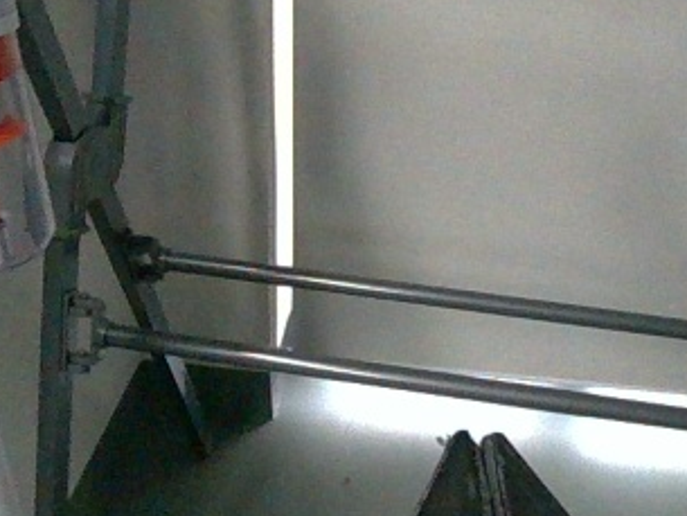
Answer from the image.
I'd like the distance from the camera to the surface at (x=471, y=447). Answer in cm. about 9.2 centimeters
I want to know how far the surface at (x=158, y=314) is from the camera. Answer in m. about 1.149 meters
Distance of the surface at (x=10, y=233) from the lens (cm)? about 61.3 centimeters
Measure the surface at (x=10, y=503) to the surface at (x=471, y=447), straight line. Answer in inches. about 27.6 inches
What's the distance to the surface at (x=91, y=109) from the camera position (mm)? about 929 millimeters
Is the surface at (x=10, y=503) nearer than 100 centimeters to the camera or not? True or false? true
